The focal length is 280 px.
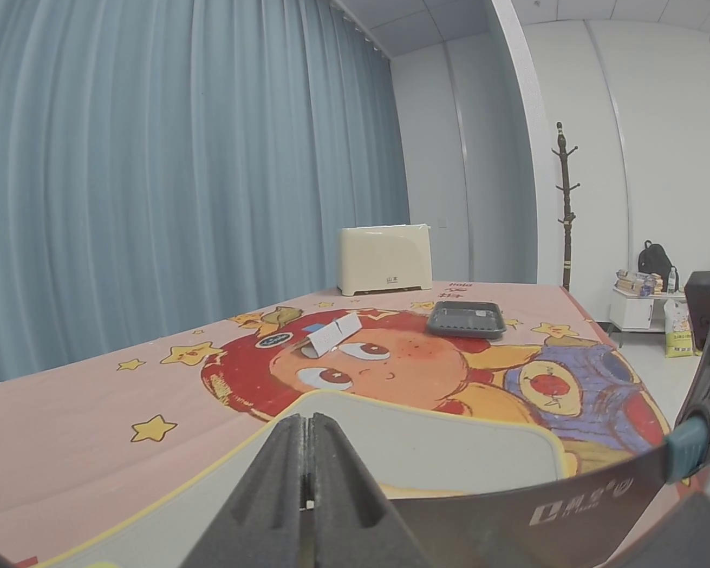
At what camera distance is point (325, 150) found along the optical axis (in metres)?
1.576

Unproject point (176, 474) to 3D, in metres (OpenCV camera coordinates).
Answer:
(-0.105, 0.121, 0.132)

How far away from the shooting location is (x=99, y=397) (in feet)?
0.637

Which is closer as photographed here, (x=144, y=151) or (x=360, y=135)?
(x=144, y=151)

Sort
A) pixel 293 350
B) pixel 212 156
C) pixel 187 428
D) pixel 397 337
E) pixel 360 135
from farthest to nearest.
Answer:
pixel 360 135, pixel 212 156, pixel 397 337, pixel 293 350, pixel 187 428

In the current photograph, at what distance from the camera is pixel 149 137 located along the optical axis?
70.2 centimetres

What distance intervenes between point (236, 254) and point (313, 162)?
2.437ft

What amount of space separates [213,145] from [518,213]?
8.263 ft

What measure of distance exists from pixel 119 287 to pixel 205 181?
0.498 m

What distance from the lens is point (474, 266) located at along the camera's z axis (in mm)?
2739

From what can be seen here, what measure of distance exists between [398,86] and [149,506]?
3463 millimetres

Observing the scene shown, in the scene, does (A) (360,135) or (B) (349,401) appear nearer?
(B) (349,401)

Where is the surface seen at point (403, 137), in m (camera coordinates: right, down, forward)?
(0.556, -1.519, 2.786)

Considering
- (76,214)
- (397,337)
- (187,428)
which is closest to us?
(187,428)

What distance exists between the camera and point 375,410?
21.6 cm

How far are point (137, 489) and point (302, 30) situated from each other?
210.1cm

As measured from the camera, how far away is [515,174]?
92.48 inches

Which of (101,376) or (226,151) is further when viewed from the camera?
(226,151)

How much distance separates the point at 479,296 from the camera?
601mm

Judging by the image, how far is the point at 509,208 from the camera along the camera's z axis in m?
2.448

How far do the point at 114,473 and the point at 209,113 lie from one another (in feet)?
3.977

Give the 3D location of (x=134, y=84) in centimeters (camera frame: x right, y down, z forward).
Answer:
(-70.6, -68.4, 62.7)

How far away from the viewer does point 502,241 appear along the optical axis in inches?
100.13
